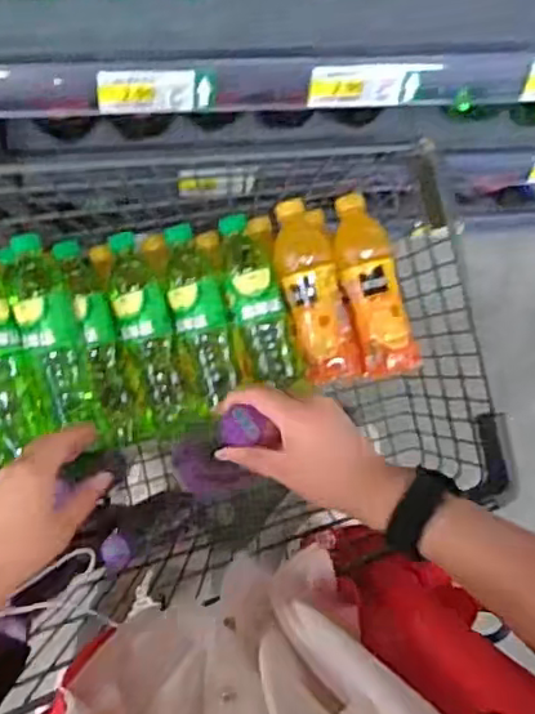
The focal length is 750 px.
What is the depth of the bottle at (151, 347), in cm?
84.8
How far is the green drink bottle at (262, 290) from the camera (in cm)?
84.0
